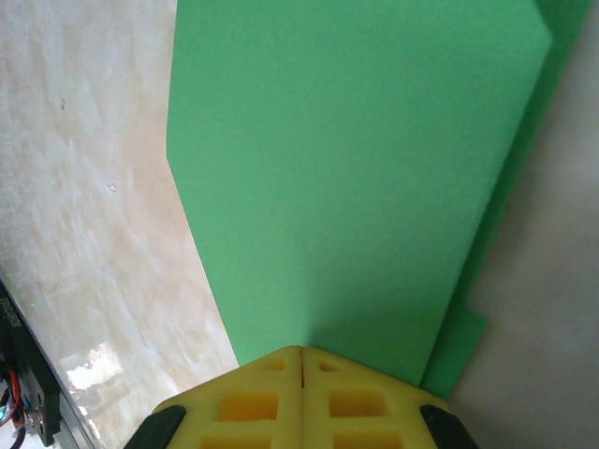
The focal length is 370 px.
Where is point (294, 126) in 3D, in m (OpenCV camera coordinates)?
(-0.001, -0.022, 0.081)

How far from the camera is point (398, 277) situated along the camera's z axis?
0.231 feet

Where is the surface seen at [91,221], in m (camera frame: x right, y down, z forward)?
(-0.099, -0.003, 0.173)

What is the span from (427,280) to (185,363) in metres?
0.104

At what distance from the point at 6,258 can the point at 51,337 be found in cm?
10.4

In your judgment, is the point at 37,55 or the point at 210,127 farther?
the point at 37,55

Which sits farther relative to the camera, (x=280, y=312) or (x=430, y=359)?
(x=280, y=312)

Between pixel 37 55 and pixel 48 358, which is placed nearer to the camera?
pixel 37 55

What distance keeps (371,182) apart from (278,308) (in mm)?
43

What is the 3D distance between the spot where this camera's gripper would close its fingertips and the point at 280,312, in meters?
0.015

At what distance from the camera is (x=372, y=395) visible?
7.1 centimetres

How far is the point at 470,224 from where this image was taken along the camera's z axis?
0.060 m

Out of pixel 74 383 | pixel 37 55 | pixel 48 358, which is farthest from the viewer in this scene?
pixel 48 358

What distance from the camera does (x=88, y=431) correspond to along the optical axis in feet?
0.781

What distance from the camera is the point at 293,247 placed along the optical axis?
0.088 meters

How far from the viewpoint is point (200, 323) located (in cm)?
12.5

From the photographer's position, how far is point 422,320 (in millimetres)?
69

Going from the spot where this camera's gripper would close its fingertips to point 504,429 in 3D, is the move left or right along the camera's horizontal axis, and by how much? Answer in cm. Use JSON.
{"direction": "right", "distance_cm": 3.6}

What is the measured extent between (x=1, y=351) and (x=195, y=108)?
32.4 centimetres

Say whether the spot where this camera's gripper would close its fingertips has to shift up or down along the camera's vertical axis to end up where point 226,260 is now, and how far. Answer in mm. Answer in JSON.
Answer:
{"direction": "up", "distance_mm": 26}

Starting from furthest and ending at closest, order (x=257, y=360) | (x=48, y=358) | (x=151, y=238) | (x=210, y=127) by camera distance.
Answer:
(x=48, y=358) → (x=151, y=238) → (x=210, y=127) → (x=257, y=360)

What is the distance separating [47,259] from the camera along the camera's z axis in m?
0.233

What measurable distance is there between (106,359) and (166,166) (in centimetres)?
12.7

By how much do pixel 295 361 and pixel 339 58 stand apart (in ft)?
0.208

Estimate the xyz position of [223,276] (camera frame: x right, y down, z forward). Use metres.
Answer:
(-0.023, 0.014, 0.111)

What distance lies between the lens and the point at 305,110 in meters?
0.078

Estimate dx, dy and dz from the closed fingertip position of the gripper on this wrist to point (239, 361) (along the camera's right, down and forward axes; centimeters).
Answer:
(-1.9, 0.6, 2.0)
